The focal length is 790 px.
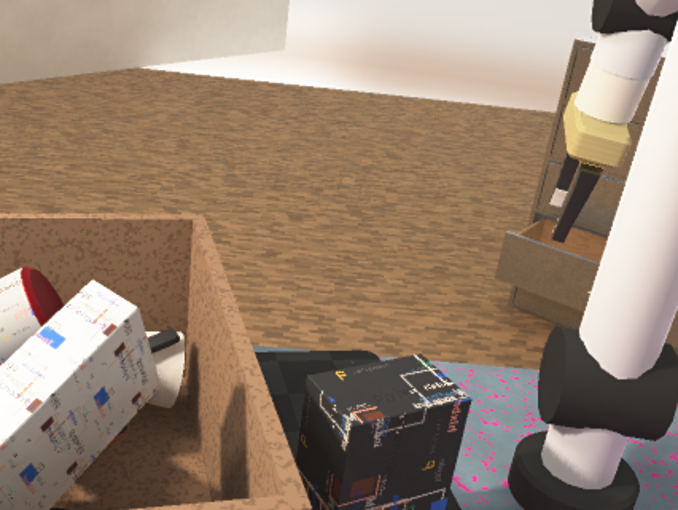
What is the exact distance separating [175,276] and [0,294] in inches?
7.40

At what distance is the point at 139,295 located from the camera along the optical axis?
0.716m

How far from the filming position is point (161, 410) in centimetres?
71.5

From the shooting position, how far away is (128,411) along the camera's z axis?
0.485 m

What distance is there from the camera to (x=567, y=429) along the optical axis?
63.6 cm

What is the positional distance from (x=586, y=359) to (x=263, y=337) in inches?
63.06

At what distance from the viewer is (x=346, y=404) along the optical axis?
51.5cm

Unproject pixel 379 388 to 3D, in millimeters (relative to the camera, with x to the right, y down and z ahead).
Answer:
(27, 90, 537)

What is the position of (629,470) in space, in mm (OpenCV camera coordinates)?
(245, 182, 674)

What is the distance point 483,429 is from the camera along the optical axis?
761 mm

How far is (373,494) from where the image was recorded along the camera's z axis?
0.533 meters

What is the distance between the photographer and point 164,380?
25.79 inches

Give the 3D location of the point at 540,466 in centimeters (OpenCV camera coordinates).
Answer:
(16.8, 17.6, 66.4)

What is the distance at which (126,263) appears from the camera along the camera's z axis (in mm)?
700
